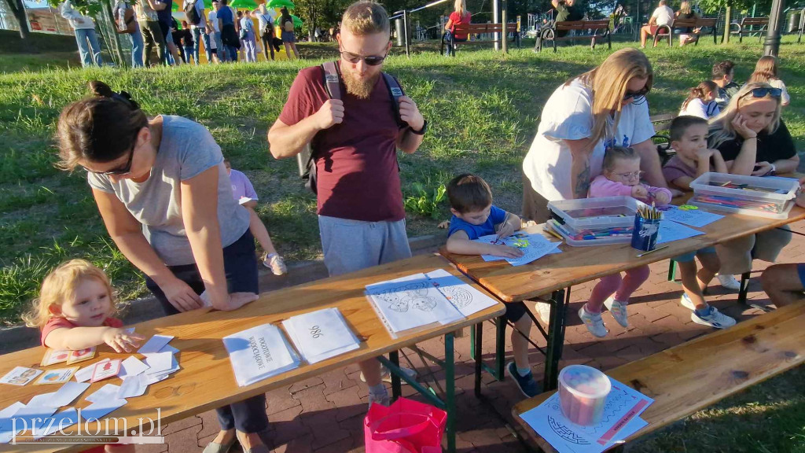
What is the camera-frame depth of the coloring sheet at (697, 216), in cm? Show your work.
Edge pixels: (663, 211), (724, 216)
Physical size parallel to the image plane ≈ 33.3 cm
Size in pixels = √((724 − 663)² + (216 − 211)²) = 61 px
Focal length ≈ 460 px
Distance from the camera = focal length × physical size / size in pixels = 460 × 33.3 / 61 = 251.1 cm
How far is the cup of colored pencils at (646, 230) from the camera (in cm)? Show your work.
Edge pixels: (651, 205), (641, 251)
Physical size parallel to the image plane ≈ 21.5 cm
Size in pixels = √((651 − 641)² + (251 − 205)²) = 47 px
Distance from the camera = focal length × physical size / size in pixels = 460 × 21.5 / 47 = 210.4 cm
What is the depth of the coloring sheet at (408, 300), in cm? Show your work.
Edge pixels: (365, 286), (464, 317)
Physical size parallel to the image plane ≈ 40.1 cm
Size in pixels = √((464 − 365)² + (317 − 286)²) = 104 px
Distance from the camera = focal length × physical size / size in pixels = 460 × 40.1 / 104 = 177.4 cm
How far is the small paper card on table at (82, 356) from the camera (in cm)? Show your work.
Edge pixels: (67, 358), (95, 353)
Physical size parallel to the image plane ≈ 9.6 cm
Size in pixels = √((95 − 67)² + (358 − 353)²) = 28 px
Distance from the camera = focal length × physical size / size in pixels = 460 × 9.6 / 28 = 157.7 cm
